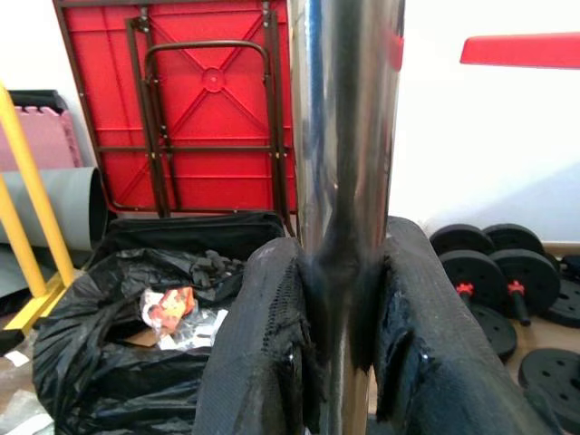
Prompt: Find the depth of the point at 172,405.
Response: 26.5 inches

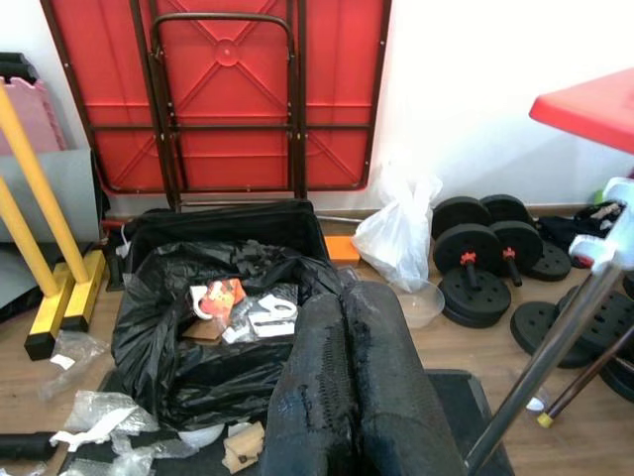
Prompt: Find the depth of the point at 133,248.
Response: 37.7 inches

